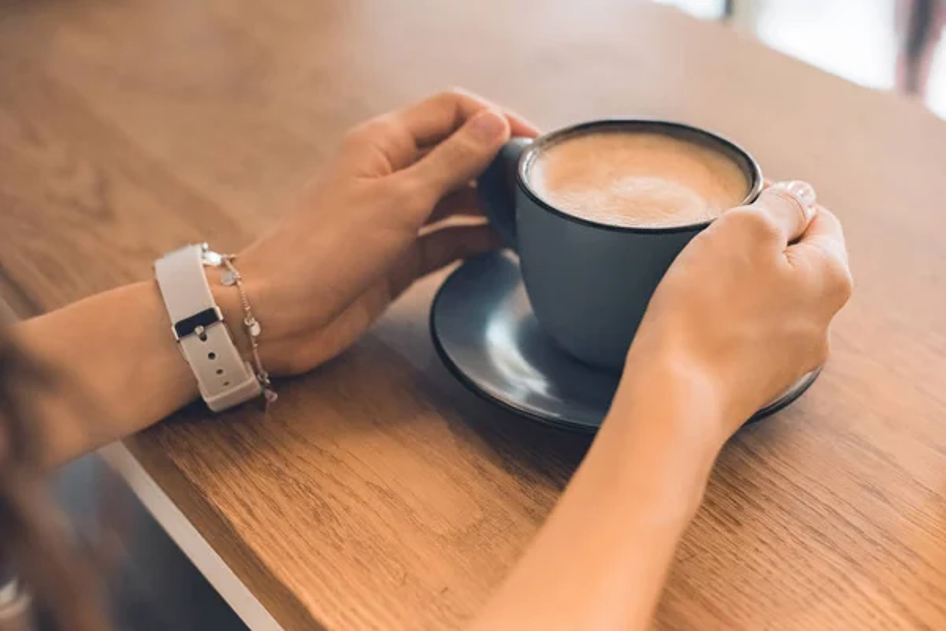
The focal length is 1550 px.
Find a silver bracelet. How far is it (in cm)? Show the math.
Pixel: (248, 324)
Endpoints: (226, 254), (273, 401)
Span in the image = √((273 - 226)² + (401 - 254)²) = 154 px
Real span ≈ 6.0 cm
Distance from the camera = focal length × real span / span in the image = 1550 × 6.0 / 154 = 60.4 cm
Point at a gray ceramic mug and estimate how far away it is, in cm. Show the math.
Pixel: (588, 253)
Endpoints: (541, 325), (667, 123)
Span in the image = √((667 - 541)² + (325 - 123)²) = 238 px
Real span ≈ 8.8 cm
Distance from the camera = focal length × real span / span in the image = 1550 × 8.8 / 238 = 57.3 cm
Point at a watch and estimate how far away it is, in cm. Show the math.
Pixel: (204, 328)
Endpoints: (174, 251), (234, 404)
Span in the image = √((234 - 174)² + (404 - 251)²) = 164 px
Real span ≈ 6.2 cm
Distance from the camera = focal length × real span / span in the image = 1550 × 6.2 / 164 = 58.6 cm
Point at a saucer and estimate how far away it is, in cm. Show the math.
Pixel: (522, 350)
Endpoints: (431, 309), (756, 420)
Span in the image = √((756 - 431)² + (420 - 309)²) = 343 px
Real span ≈ 13.3 cm
Distance from the camera = focal length × real span / span in the image = 1550 × 13.3 / 343 = 60.1 cm
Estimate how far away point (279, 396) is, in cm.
60.2
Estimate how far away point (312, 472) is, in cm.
56.5
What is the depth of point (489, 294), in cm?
63.6
